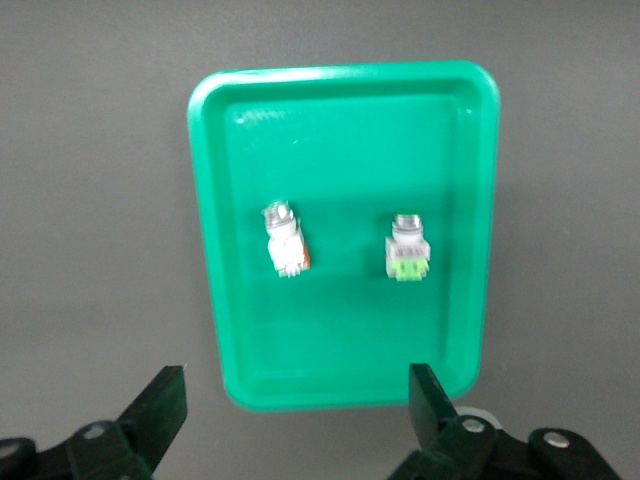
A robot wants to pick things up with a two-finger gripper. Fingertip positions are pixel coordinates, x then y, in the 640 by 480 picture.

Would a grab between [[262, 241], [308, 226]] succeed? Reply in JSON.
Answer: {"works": true}

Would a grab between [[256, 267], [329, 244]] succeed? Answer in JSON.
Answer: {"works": true}

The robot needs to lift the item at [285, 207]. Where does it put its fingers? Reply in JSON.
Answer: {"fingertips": [[259, 240], [312, 227]]}

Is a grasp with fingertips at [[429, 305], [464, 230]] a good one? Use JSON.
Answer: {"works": false, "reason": "misses"}

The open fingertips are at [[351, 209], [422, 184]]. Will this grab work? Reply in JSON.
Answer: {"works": false, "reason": "misses"}

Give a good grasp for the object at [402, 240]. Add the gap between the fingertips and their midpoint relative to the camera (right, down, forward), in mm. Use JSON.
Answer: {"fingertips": [[374, 243], [434, 241]], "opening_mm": 59, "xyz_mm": [80, -2, 380]}

